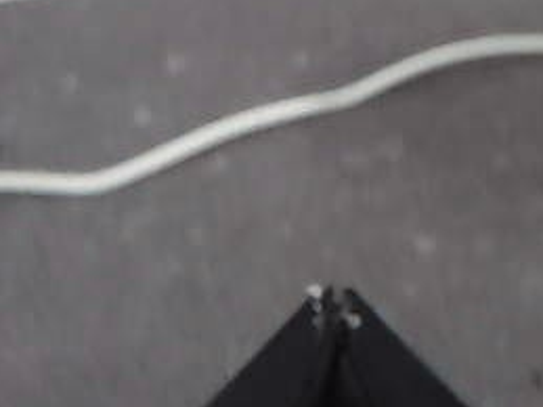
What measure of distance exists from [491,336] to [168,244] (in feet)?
0.479

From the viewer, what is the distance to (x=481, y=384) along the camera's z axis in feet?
1.020

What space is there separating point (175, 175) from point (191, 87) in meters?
0.098

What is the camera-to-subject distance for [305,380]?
0.341 ft

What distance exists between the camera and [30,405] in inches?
13.37

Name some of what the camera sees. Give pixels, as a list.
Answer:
- white power cord [177,150]

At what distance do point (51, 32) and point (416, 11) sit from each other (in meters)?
0.248

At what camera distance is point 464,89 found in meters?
0.490

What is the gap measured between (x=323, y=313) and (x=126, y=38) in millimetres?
523

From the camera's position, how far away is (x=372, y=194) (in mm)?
417

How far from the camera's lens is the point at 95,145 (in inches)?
19.54

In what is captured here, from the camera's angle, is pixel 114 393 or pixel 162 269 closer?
pixel 114 393

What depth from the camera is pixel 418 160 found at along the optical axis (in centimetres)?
43.6

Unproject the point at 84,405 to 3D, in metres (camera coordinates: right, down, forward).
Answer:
(-0.063, 0.068, 0.335)

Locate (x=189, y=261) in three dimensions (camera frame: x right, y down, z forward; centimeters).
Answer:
(-3.3, 2.3, 39.5)

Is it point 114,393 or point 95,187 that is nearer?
point 114,393

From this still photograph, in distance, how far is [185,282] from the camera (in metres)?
0.384

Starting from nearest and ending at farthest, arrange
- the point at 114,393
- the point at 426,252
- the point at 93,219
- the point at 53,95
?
the point at 114,393, the point at 426,252, the point at 93,219, the point at 53,95
